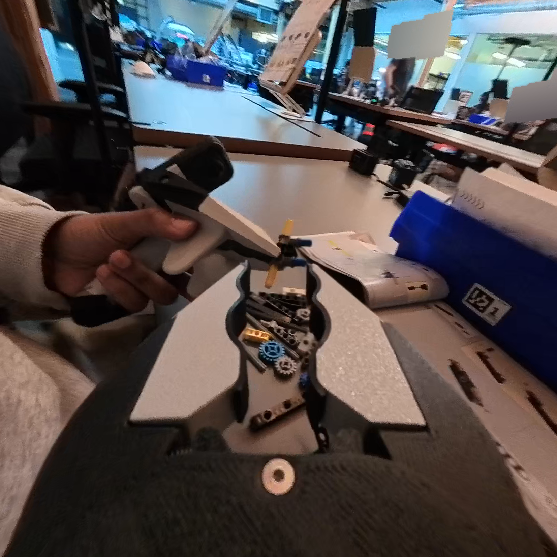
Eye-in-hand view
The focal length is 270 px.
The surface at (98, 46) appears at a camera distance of 2052 millimeters.
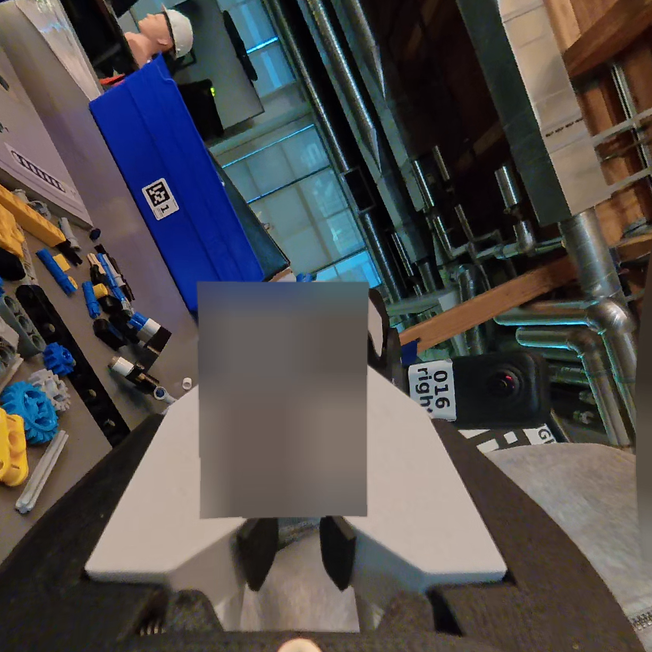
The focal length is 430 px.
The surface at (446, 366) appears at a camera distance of 271 millimeters.
